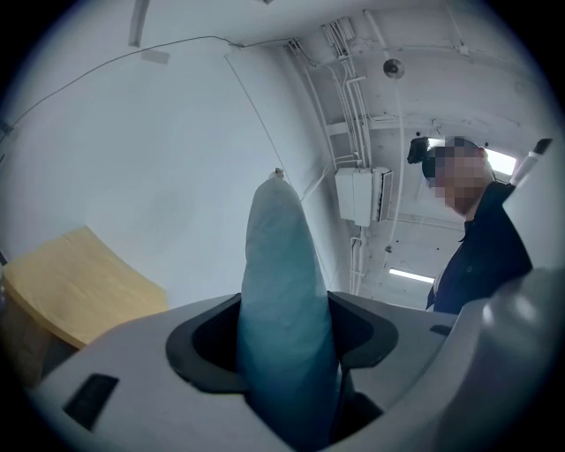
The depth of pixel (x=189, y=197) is 0.71 metres.
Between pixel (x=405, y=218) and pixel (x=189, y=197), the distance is 2.97 metres.
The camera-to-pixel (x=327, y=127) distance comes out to 1.49 metres.
